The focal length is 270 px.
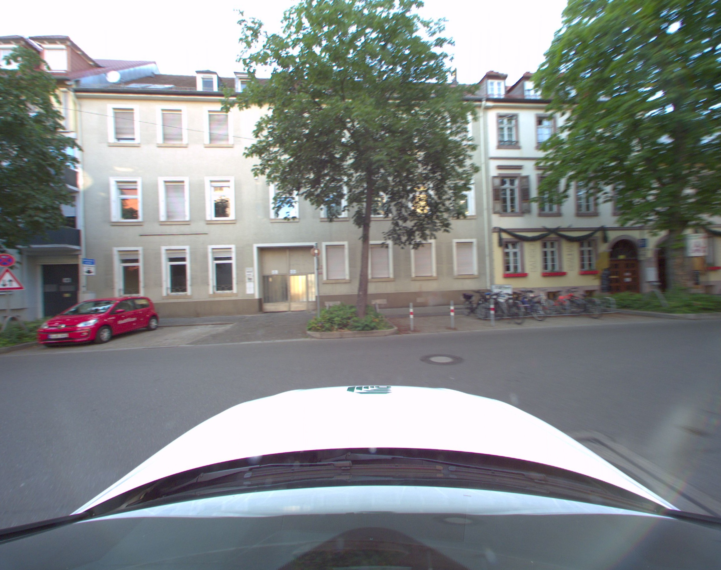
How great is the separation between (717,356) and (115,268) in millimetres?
21932

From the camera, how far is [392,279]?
50.6 ft

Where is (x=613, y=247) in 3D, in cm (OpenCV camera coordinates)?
(1735, -252, 1891)

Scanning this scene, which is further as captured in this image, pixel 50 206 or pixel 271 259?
pixel 271 259

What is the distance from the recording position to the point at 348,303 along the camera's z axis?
12.7 meters

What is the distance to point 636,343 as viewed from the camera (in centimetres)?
614

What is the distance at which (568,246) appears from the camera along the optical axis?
53.7ft

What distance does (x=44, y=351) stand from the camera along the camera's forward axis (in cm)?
803

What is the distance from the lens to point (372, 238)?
15382 millimetres

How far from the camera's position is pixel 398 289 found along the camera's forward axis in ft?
50.7

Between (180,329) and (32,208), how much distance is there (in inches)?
232

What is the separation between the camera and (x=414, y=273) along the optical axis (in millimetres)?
15552

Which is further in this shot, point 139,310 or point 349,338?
point 139,310

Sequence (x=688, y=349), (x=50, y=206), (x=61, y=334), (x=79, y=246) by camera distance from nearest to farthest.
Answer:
(x=688, y=349)
(x=61, y=334)
(x=50, y=206)
(x=79, y=246)

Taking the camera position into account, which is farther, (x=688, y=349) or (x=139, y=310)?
(x=139, y=310)

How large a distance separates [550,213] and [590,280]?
4.77m

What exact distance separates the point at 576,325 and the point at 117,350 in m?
14.5

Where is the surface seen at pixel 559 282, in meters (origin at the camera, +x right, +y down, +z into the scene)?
(11.70, -0.03, 16.31)

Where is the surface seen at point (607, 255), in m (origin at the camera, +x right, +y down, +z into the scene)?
(14.77, -1.65, 16.50)

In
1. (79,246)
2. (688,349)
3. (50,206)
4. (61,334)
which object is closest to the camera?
(688,349)

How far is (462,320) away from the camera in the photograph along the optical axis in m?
11.0

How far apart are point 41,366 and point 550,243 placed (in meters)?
21.8

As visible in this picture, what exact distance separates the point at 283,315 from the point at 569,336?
11.9m
